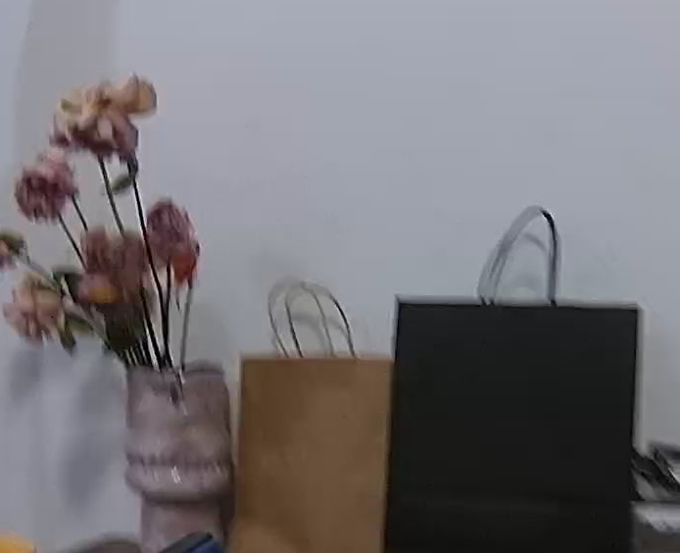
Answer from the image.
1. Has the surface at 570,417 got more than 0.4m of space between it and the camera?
Yes.
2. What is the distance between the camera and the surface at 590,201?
Approximately 79.4cm.
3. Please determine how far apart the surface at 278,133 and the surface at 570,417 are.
Approximately 51.8cm.
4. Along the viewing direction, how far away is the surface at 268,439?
Approximately 85.4cm.
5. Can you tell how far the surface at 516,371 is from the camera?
Approximately 70.1cm.
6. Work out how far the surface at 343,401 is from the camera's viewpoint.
Approximately 81.4cm.
